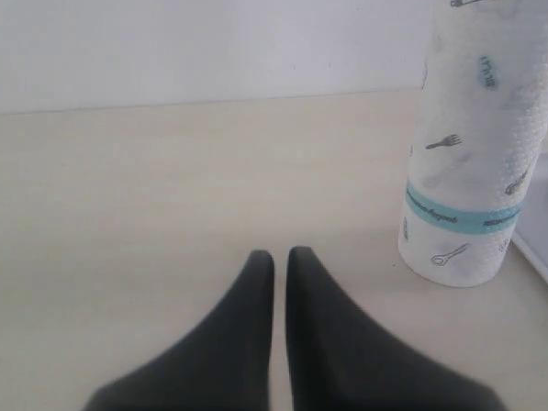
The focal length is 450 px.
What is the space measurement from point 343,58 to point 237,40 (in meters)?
0.158

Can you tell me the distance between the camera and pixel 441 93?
27.7 centimetres

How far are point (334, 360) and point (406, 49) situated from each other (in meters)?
0.667

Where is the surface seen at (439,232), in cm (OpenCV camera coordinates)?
(12.1, 2.0, 33.3)

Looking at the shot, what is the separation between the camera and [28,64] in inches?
25.02

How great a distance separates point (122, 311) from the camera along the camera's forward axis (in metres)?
0.353

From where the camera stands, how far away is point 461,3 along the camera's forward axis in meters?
0.242

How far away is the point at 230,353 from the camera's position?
0.223ft

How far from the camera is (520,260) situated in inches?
14.90

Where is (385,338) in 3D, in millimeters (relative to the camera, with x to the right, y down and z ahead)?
(19, 22, 77)

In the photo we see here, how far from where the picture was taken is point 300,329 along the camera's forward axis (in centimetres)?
9.4

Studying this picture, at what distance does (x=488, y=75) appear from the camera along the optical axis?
25.4cm

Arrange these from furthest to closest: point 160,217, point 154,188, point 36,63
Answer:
1. point 36,63
2. point 154,188
3. point 160,217

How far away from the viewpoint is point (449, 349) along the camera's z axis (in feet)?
1.024

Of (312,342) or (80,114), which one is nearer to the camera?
(312,342)

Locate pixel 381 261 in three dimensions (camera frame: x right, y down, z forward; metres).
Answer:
(0.090, 0.047, 0.383)

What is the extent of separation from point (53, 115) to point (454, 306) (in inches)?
23.66

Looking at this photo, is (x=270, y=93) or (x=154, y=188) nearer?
(x=154, y=188)

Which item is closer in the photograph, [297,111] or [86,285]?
[86,285]

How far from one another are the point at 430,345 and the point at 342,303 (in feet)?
0.840

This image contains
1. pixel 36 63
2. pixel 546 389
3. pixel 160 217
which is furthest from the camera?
pixel 36 63

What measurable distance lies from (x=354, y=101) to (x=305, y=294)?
60.9 cm

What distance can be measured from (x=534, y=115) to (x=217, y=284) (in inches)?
10.02
